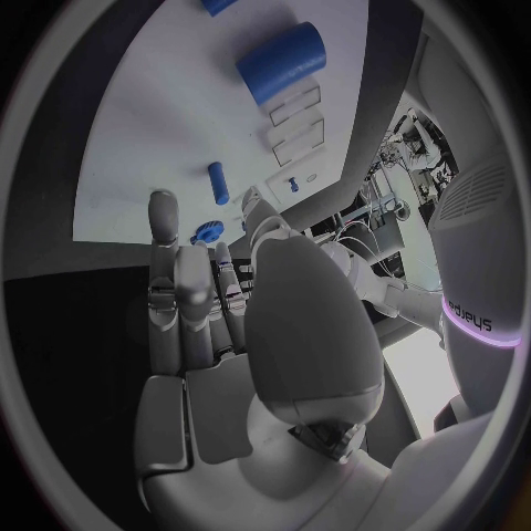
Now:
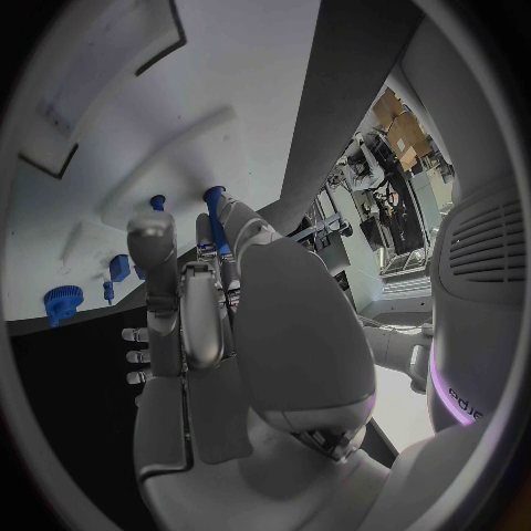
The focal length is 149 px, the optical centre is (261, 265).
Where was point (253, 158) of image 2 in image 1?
[329, 162]
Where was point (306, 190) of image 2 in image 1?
[357, 174]
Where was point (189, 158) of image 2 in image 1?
[307, 164]
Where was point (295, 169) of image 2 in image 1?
[349, 163]
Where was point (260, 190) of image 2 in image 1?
[330, 176]
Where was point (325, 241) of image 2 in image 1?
[380, 221]
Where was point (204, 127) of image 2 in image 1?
[315, 154]
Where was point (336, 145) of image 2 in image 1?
[372, 147]
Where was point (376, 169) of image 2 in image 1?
[432, 148]
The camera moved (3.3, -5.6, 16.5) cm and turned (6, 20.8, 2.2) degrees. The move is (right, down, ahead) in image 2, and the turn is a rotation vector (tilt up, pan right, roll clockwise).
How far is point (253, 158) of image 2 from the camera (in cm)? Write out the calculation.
Same point in image 1: (329, 162)
Lens distortion: too large to triangulate
Depth by eye ≈ 12.0 cm
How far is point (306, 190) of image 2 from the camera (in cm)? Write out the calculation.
Same point in image 1: (357, 174)
Lens distortion: too large to triangulate
Depth by eye ≈ 26.8 cm
